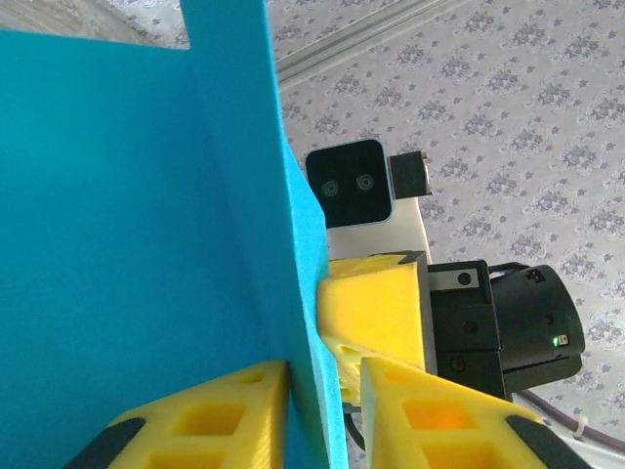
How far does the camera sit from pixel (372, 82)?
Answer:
73.1 cm
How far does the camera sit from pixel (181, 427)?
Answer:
6.2 cm
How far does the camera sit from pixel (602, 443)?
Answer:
28.8 cm
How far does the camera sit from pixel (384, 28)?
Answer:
70.7 cm
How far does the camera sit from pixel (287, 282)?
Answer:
7.8 cm
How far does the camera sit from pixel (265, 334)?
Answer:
9.8 cm
